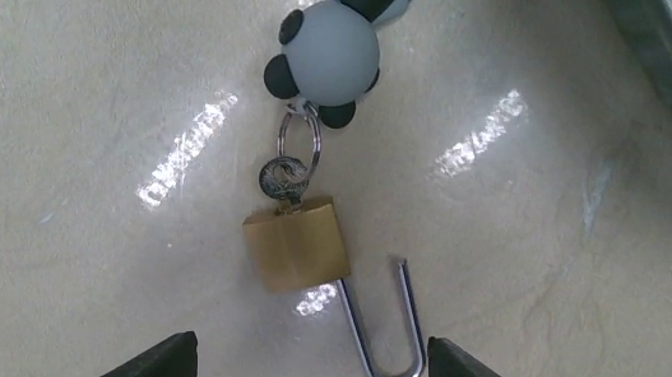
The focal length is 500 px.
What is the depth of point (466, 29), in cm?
14.6
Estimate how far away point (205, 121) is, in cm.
15.6
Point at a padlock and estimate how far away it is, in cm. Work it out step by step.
Position in the image: (297, 250)
Endpoints: (254, 259), (341, 234)
Apparent span = √((341 − 254)² + (259 − 234)²) = 91 px
True span ≈ 3.0 cm
Depth = focal length × true span / apparent span = 500 × 3.0 / 91 = 16.5 cm
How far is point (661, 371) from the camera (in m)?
0.189
